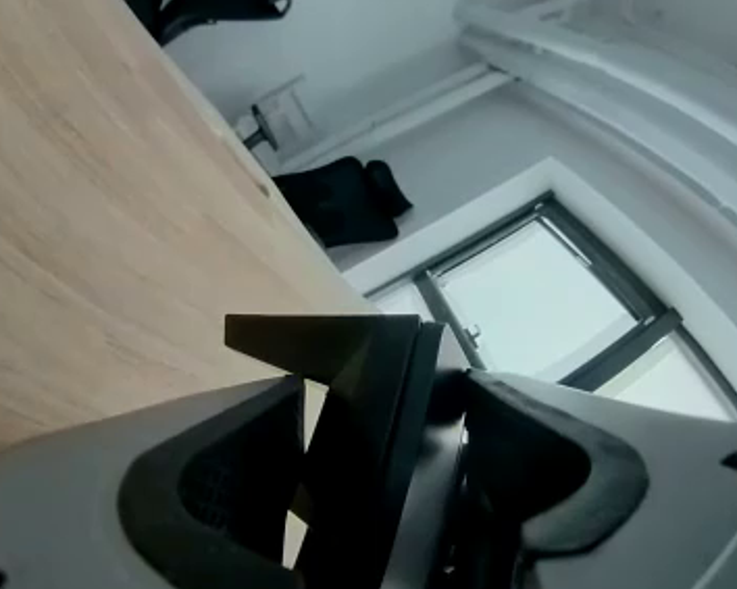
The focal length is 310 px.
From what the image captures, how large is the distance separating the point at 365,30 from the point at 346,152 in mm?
834

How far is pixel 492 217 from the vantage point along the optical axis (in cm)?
163.9

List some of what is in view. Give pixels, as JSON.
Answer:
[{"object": "telephone", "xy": [363, 492]}]

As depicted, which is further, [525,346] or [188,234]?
[525,346]

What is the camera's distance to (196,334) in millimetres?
187

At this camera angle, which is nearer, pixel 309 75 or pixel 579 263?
pixel 579 263

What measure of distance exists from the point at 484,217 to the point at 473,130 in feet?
1.978

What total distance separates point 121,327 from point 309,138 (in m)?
2.132

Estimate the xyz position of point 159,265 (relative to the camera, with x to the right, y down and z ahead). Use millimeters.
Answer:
(-130, -13, 177)

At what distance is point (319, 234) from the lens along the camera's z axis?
139.4cm

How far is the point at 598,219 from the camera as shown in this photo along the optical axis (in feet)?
4.394

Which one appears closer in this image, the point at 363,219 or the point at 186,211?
the point at 186,211

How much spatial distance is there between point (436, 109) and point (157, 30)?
5.059 ft

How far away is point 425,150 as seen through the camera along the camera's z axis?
177.4 centimetres

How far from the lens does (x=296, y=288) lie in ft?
1.251

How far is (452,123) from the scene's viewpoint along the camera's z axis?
1.795m

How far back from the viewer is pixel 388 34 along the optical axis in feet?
5.198

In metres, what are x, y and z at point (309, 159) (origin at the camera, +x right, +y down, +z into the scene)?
(-0.371, -0.815, 1.783)
